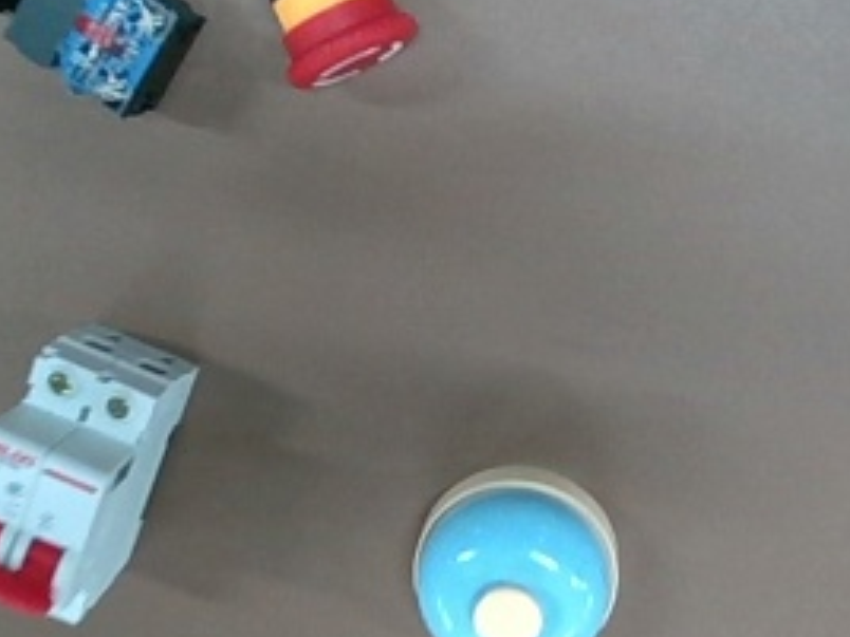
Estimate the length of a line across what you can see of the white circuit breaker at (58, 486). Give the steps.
Actual size ≈ 8.5 cm
Endpoints: (14, 605), (117, 329)
Apparent size = √((117 − 14)² + (605 − 329)²) = 295 px
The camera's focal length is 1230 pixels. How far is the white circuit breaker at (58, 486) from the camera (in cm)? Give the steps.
Distance = focal length × actual size ÷ apparent size = 1230 × 8.5 ÷ 295 = 35.4 cm
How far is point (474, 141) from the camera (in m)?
0.358
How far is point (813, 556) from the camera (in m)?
0.385
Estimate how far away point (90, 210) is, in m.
0.369
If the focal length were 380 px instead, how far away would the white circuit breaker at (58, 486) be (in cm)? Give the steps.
Distance = focal length × actual size ÷ apparent size = 380 × 8.5 ÷ 295 = 10.9 cm
